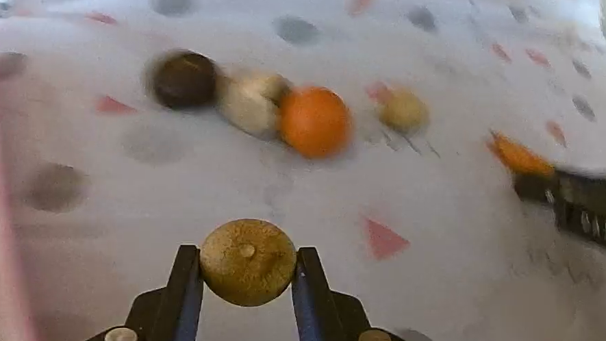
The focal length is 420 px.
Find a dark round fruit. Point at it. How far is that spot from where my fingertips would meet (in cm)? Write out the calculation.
Where the fingertips would meet: pixel (243, 256), depth ≈ 13.1 cm
Dark round fruit: pixel (185, 80), depth ≈ 23.5 cm
Forward = object depth - fingertip depth = 23.5 - 13.1 = 10.4 cm
Right of the fingertips ≈ -3.3 cm
Down from the fingertips ≈ -7.2 cm
Distance = √(forward² + right² + down²) = √(10.4² + (-3.3)² + (-7.2)²) = 13.1 cm
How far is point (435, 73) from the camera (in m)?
0.31
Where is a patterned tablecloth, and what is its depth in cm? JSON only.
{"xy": [418, 11], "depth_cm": 35.6}
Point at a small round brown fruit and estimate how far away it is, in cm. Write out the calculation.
Position in the image: (245, 264)
Opposite edges: (200, 262), (296, 262)
Span in the image = 296 - 200 = 96 px
True span ≈ 2.6 cm
Distance from the camera = focal length · true span / span in the image = 420 · 2.6 / 96 = 11.4 cm
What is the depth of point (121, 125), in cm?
22.7
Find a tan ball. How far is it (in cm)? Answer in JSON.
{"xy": [402, 110], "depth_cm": 25.1}
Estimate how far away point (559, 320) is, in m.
0.17
